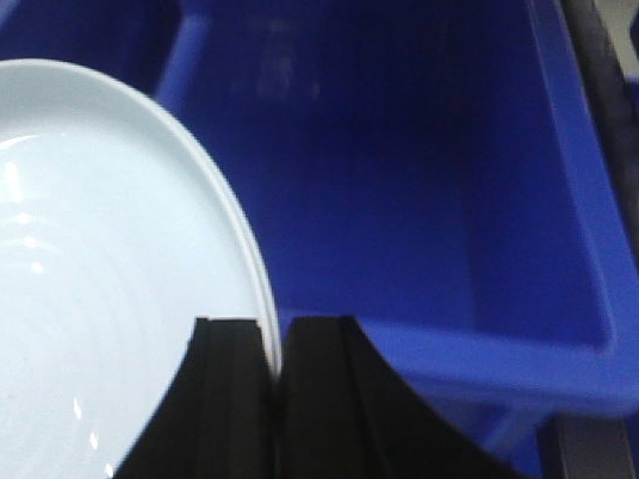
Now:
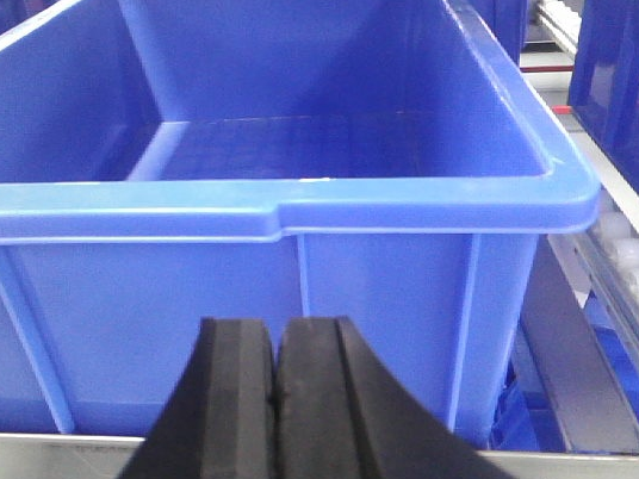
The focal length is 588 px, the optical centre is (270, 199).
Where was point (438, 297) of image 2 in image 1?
[472, 405]
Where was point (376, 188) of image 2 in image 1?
[429, 345]
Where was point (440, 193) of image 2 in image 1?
[495, 361]
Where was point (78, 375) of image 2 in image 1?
hidden
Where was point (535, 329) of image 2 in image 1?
hidden
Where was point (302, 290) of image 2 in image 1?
hidden
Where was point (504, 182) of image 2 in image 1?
[562, 354]
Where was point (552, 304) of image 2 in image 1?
hidden
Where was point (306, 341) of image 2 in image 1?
on the gripper
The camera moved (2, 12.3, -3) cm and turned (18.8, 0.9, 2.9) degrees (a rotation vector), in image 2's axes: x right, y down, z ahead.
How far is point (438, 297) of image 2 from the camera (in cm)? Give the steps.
Match in image 1: (472, 405)
Lens distortion: small
Without the rotation = (472, 405) rotated by (-18.8, -0.9, -2.9) degrees = (517, 644)
Parallax in y = 644 - 297 = 347 px
Pixels from centre = 644 - 199 = 445 px
Depth = (focal length × move down - pixels from centre × move ahead) / parallax = (588 × 12.3 - 445 × (-3)) / 347 = (7232.4 - (-1335)) / 347 = 8567.4 / 347 = 24.7 cm
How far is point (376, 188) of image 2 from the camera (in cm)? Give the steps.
Match in image 1: (429, 345)
Lens distortion: small
Without the rotation = (429, 345) rotated by (-18.8, -0.9, -2.9) degrees = (456, 566)
Parallax in y = 566 - 188 = 378 px
Pixels from centre = 566 - 199 = 367 px
Depth = (focal length × move down - pixels from centre × move ahead) / parallax = (588 × 12.3 - 367 × (-3)) / 378 = (7232.4 - (-1101)) / 378 = 8333.4 / 378 = 22.0 cm
